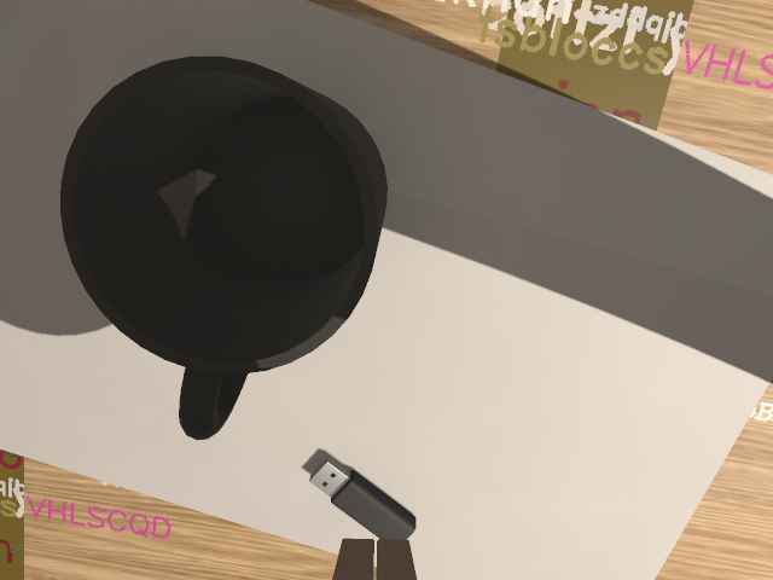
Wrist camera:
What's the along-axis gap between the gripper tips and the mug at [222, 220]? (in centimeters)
about 9.7 cm
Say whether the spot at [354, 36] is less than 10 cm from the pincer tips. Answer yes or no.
no
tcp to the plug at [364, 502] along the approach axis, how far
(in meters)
about 0.092 m
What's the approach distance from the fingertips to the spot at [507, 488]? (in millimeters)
about 100 mm
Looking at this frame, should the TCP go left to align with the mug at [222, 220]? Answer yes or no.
yes
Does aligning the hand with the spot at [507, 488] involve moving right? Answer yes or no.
yes
